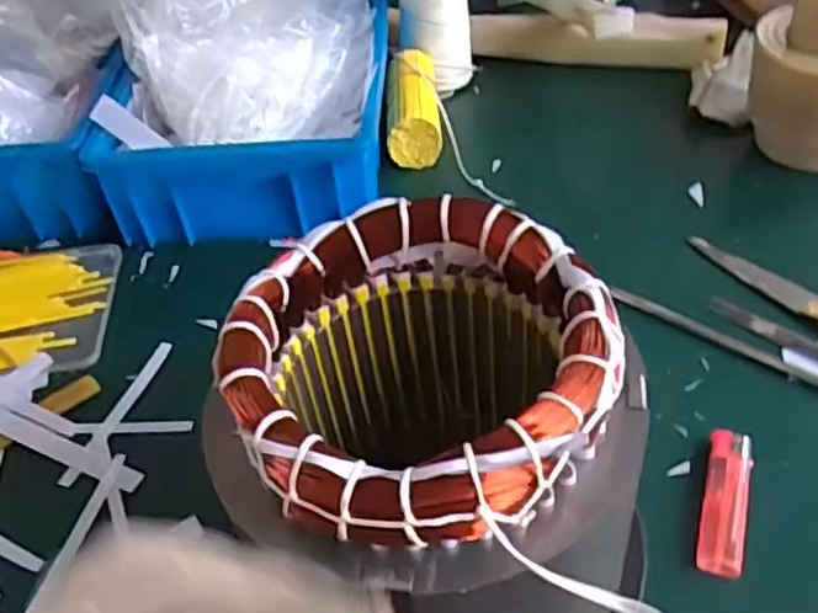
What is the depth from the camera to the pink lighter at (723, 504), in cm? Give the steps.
Edge pixels: (731, 430), (716, 576)
Actual span across the line of sight ≈ 7.3 cm
Span in the image = √((731 - 716)² + (576 - 430)²) = 147 px
Focal length ≈ 790 px
Depth = focal length × actual span / span in the image = 790 × 7.3 / 147 = 39.2 cm
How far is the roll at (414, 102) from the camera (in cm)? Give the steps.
Edge pixels: (414, 48), (414, 169)
Actual span across the line of sight ≈ 10.1 cm
Span in the image = 169 - 48 = 121 px
Depth = focal length × actual span / span in the image = 790 × 10.1 / 121 = 65.9 cm
